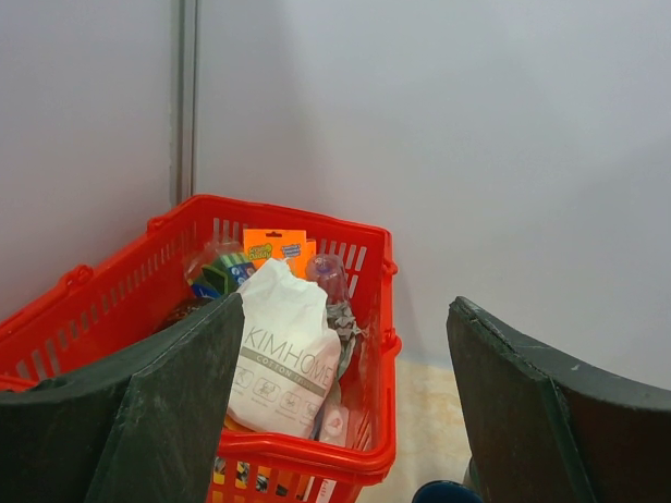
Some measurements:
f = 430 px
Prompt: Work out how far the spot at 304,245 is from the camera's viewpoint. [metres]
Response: 0.621 m, roughly.

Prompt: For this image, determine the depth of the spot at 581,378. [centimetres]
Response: That's 7.8 cm.

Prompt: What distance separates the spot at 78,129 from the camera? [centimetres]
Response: 45.8 cm or so.

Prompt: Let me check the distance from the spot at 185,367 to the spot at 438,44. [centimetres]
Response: That's roughly 59.0 cm.

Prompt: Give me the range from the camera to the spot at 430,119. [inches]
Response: About 24.1 in.

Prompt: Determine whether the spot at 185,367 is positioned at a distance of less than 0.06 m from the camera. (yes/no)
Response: No

